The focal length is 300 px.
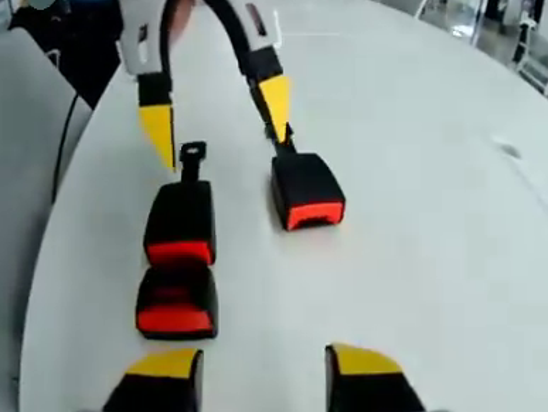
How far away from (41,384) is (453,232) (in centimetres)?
35.8

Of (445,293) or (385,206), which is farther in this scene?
(385,206)

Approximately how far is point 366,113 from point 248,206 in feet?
0.725

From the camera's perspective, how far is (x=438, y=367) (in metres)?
0.160

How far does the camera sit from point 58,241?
0.713ft

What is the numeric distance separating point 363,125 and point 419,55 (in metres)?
0.441

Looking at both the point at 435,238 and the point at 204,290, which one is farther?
the point at 435,238

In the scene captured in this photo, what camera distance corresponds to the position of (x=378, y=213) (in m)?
0.252

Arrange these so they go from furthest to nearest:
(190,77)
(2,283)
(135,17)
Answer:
(190,77), (2,283), (135,17)

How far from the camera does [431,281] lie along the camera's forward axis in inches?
8.14

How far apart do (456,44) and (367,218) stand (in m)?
0.991

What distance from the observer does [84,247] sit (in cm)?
21.6

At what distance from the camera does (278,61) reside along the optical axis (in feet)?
0.598

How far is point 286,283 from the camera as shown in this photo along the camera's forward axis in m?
0.204

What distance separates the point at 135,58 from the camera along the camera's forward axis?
15.9 cm

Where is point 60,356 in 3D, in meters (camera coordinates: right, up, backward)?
(-0.148, -0.105, -0.151)

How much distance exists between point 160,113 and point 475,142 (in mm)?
399

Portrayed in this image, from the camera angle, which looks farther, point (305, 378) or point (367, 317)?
point (367, 317)

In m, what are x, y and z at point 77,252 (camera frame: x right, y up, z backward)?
(-0.165, -0.039, -0.212)

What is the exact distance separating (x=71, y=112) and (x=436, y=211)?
0.473m

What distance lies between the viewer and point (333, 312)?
0.625 ft

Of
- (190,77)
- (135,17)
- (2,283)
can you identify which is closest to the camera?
(135,17)

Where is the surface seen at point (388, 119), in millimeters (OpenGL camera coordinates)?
(152, 114, -364)
